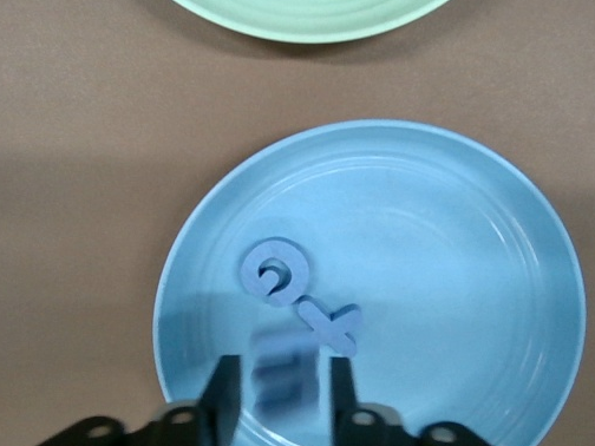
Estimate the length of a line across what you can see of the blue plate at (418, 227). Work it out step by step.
Physical size ≈ 18.9 cm
Edges: (155, 344), (577, 264)
Size in the image = √((577 - 155)² + (344 - 264)²) = 430 px
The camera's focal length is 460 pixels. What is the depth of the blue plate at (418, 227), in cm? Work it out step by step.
Depth = focal length · physical size / size in the image = 460 · 18.9 / 430 = 20.2 cm
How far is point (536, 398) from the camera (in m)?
0.219
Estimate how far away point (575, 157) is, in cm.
21.9
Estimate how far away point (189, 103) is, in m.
0.208
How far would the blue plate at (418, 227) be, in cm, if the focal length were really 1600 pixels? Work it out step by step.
Depth = focal length · physical size / size in the image = 1600 · 18.9 / 430 = 70.3 cm
